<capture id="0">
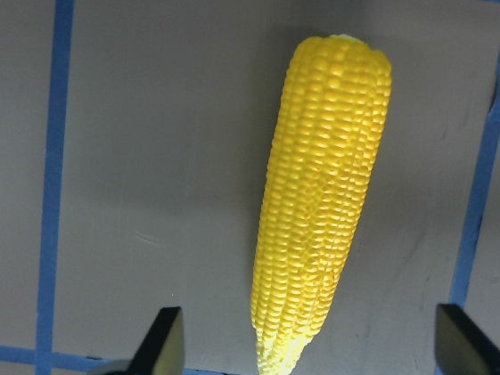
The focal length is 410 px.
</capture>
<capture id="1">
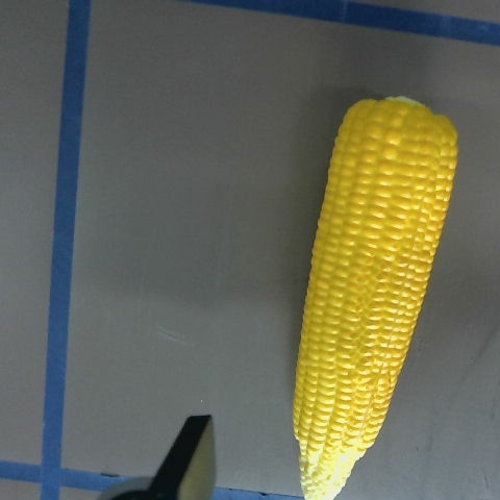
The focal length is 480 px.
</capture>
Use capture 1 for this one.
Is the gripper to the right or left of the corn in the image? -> Left.
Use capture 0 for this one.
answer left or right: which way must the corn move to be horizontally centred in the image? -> Left.
